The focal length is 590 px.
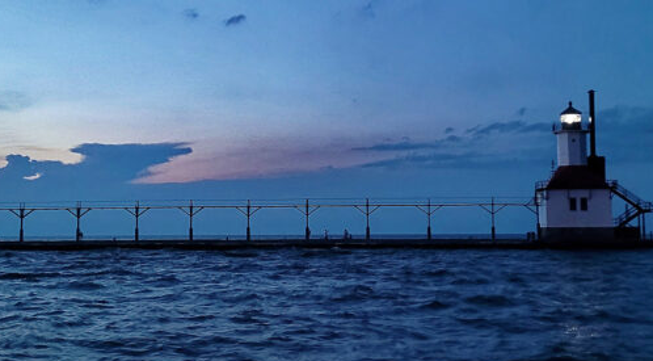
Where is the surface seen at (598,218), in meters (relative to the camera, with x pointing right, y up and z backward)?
(25.85, -3.63, -57.02)

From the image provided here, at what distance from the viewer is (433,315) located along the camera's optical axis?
20.2m

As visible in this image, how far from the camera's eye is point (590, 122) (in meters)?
64.9

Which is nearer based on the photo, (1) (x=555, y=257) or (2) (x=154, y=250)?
(1) (x=555, y=257)

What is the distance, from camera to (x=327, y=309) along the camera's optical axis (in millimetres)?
21878

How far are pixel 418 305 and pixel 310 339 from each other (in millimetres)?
7785

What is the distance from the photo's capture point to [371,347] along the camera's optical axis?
48.3ft

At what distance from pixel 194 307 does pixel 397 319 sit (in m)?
7.99

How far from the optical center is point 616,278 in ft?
112

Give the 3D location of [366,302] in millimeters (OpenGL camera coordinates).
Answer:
(1574, -4834, -23455)

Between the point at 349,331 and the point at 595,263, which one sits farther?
the point at 595,263

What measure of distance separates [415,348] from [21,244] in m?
67.3

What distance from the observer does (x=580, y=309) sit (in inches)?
883

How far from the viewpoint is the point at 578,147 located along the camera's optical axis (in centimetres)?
6024

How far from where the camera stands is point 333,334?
54.8 feet

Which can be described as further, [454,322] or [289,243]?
[289,243]

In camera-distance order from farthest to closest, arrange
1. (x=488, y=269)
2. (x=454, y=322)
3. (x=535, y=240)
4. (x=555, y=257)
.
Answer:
(x=535, y=240) → (x=555, y=257) → (x=488, y=269) → (x=454, y=322)

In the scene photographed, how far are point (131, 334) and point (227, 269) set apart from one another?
80.7 ft

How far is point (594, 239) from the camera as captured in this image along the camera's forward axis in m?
56.5

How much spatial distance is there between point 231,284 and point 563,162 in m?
41.9

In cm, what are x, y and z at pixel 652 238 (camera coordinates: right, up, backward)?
(3585, -637, -6619)

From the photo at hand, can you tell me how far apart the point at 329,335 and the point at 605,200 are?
160ft

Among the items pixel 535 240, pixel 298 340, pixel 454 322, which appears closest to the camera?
pixel 298 340
